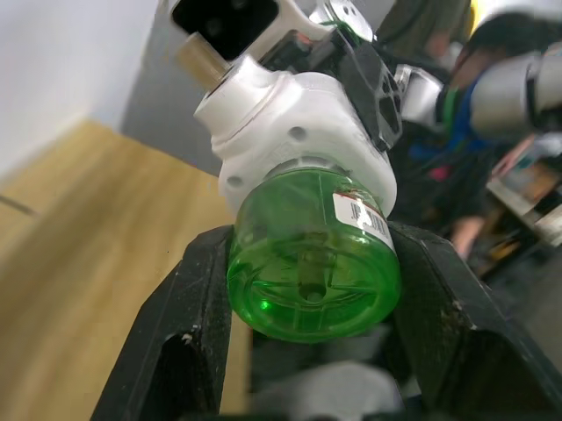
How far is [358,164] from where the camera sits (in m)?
0.108

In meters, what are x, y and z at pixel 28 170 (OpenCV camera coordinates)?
(-0.293, -0.044, 0.404)

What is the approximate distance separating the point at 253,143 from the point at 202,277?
0.164 feet

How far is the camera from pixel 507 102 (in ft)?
0.880

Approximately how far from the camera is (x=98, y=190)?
43.9cm

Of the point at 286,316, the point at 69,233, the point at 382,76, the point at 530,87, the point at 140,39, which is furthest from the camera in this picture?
the point at 140,39

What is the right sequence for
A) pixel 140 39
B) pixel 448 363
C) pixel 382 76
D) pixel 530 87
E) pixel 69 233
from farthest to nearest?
pixel 140 39
pixel 69 233
pixel 530 87
pixel 382 76
pixel 448 363

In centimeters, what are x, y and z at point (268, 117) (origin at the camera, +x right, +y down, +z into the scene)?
(-0.4, -2.7, 10.4)

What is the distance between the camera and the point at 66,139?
474mm

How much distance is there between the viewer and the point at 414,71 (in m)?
0.296

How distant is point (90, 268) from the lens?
349 millimetres

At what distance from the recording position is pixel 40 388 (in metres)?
0.253

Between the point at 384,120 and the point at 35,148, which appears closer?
the point at 384,120

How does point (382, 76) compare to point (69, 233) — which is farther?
point (69, 233)

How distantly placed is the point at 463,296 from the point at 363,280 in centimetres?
2.2

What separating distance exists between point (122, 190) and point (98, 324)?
20.4 centimetres

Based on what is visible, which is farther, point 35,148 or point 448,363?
point 35,148

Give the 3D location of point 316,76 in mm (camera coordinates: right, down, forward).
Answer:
(12, -44, 117)

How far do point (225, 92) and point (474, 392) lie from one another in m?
0.096

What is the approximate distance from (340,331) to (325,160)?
0.049 m

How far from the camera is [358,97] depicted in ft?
0.392

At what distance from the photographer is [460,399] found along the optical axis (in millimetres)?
64

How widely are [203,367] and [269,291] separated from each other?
0.087ft
